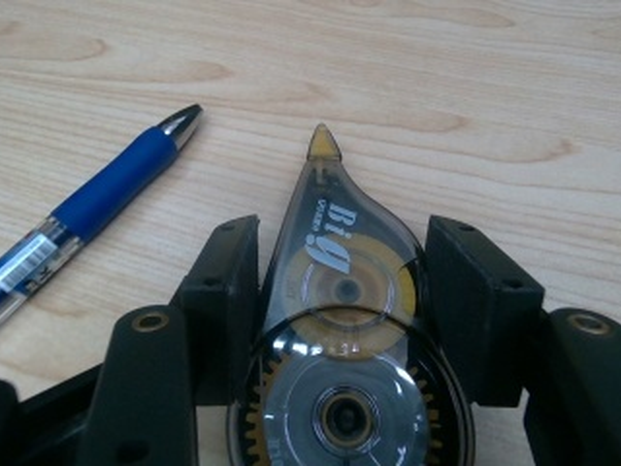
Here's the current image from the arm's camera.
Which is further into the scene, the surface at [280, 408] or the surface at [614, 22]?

The surface at [614, 22].

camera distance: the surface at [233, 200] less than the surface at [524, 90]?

Yes.

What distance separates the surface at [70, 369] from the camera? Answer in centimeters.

Around 10.1 centimetres.

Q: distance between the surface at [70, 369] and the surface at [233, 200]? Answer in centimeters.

Around 6.1 centimetres.

